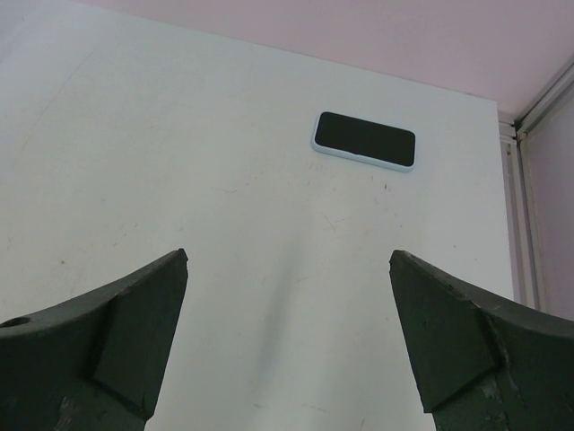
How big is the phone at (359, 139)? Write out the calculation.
Actual span ≈ 14.6 cm
Opposite edges: (315, 129), (415, 153)
Span in the image = √((415 - 315)² + (153 - 129)²) = 103 px
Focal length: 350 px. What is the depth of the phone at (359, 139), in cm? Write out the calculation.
Depth = focal length × actual span / span in the image = 350 × 14.6 / 103 = 49.6 cm
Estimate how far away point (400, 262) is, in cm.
13.7
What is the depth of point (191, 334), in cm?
36.5
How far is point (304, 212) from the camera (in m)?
0.449
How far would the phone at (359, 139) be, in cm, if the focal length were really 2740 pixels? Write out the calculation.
Depth = focal length × actual span / span in the image = 2740 × 14.6 / 103 = 388.4 cm
